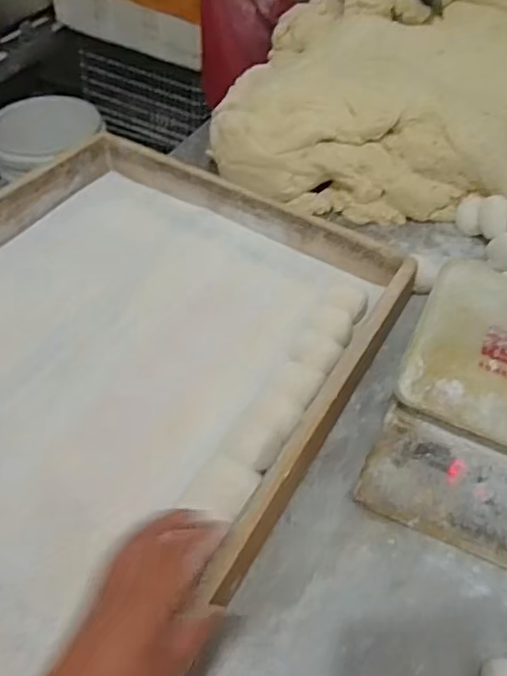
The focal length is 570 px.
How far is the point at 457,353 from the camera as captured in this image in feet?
1.974

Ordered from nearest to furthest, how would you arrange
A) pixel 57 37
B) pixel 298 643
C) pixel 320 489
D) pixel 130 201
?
pixel 298 643
pixel 320 489
pixel 130 201
pixel 57 37

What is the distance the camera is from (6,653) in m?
0.525

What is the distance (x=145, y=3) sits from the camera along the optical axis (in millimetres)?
1630

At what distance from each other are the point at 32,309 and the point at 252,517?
410 millimetres

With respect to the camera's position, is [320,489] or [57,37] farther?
[57,37]

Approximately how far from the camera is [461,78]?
2.982 feet

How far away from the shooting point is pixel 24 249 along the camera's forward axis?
0.821 meters

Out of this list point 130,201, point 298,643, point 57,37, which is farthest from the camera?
point 57,37

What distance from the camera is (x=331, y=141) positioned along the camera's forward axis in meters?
0.850

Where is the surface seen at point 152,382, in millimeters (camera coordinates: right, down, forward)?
(-109, 47, 681)

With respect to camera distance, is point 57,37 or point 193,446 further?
point 57,37

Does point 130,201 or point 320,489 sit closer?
point 320,489

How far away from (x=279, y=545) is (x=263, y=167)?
55.5cm

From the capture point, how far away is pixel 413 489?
1.890 feet

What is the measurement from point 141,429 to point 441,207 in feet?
1.862

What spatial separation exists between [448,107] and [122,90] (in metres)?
1.398

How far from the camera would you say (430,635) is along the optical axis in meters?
0.526

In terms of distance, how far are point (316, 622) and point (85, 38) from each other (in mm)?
1892

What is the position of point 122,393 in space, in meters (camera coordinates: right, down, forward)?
(-0.141, 0.058, 0.677)

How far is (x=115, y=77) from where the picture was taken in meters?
1.895

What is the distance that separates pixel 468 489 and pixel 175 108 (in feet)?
5.429

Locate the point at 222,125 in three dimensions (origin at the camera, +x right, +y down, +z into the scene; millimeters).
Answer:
(-43, -342, 891)
